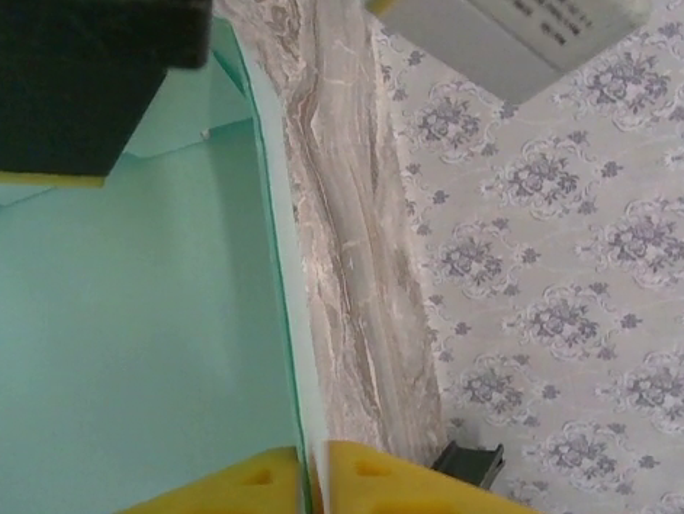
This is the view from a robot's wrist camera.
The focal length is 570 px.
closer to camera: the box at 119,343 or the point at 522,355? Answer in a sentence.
From the camera's viewpoint, the closer of the box at 119,343 and the point at 522,355 is the box at 119,343.
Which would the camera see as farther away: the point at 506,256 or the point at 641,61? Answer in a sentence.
Of the pair the point at 506,256 and the point at 641,61, the one farther out is the point at 506,256.
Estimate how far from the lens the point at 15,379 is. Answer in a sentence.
The range from the camera to the point at 15,379 is 16cm.
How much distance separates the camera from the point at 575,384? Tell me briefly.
The point at 575,384 lies at roughly 47cm from the camera.
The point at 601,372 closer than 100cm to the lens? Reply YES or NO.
YES.
